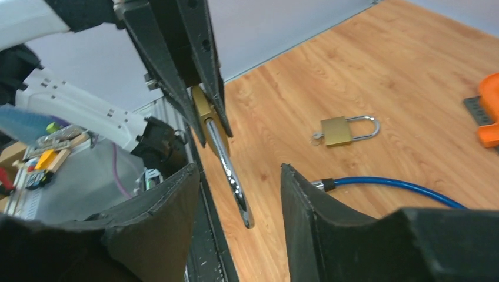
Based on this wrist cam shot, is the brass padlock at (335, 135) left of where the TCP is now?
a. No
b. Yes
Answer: a.
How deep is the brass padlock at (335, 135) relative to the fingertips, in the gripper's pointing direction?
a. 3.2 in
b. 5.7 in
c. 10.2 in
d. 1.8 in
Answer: c.
